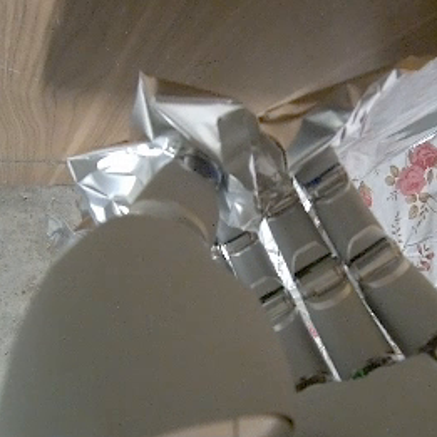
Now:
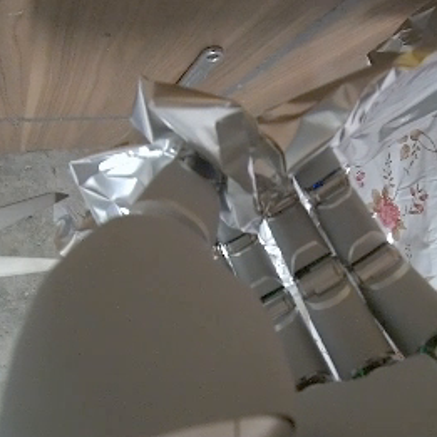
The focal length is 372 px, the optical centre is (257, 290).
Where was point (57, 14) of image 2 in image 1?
[116, 91]
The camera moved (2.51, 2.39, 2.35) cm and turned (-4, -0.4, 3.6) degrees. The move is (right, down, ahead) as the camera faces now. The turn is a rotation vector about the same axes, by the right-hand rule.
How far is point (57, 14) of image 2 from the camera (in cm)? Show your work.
In image 1: (116, 91)
Lens distortion: small, but non-square pixels can throw off triangulation
Depth ≈ 29.3 cm
